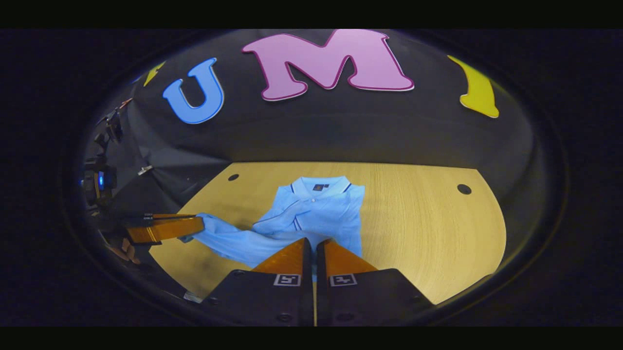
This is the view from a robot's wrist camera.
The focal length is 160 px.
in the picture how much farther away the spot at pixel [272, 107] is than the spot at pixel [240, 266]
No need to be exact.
127 millimeters
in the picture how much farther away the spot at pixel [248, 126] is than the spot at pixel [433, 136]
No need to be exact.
122 millimeters
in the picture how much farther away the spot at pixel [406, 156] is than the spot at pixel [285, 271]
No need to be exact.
382 millimeters
